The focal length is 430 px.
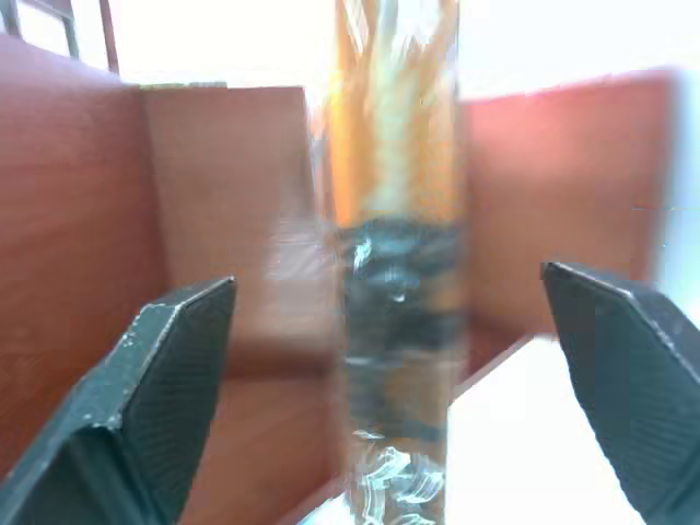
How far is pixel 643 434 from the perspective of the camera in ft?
0.227

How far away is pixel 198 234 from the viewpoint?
33.96 inches

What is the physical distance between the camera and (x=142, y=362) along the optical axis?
0.213 feet

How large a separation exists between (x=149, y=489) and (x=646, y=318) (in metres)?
0.082

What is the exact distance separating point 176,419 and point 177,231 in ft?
2.865

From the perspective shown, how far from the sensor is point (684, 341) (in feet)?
0.213

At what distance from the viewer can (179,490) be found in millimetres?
72

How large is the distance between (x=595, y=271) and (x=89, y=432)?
0.096 meters

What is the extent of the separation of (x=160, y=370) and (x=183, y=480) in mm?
22

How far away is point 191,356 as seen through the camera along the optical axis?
78mm

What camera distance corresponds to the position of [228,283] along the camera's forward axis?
0.334 ft

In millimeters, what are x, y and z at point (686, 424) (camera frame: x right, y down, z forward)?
(48, 23, 61)

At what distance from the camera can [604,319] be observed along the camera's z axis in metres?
0.079

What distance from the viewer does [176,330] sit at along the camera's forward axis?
0.237 feet

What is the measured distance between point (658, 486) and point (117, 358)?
0.087 metres

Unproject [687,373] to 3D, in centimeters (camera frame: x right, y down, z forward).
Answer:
(4.8, 1.6, 6.1)

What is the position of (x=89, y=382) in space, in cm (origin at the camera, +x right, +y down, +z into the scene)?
(-3.9, 1.8, 6.3)
